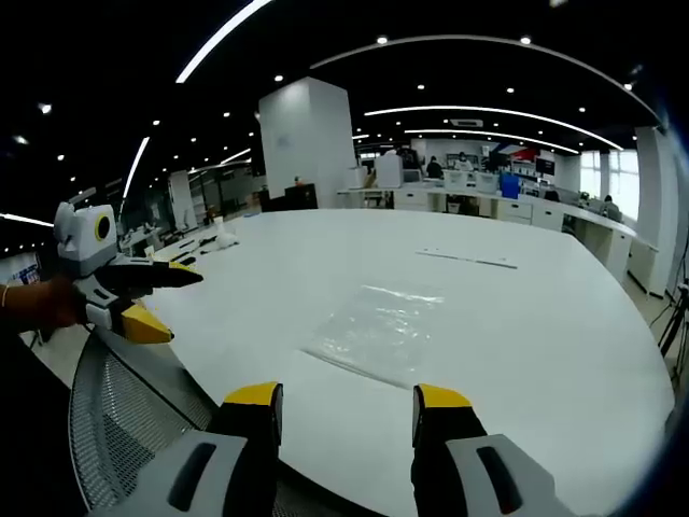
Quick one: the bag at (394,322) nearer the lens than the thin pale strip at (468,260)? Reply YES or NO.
YES
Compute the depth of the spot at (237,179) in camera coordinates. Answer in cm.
551.5
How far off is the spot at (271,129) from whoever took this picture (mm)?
2645
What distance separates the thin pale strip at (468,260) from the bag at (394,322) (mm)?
338
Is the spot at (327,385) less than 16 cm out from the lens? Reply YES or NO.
NO
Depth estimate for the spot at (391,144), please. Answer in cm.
553.7
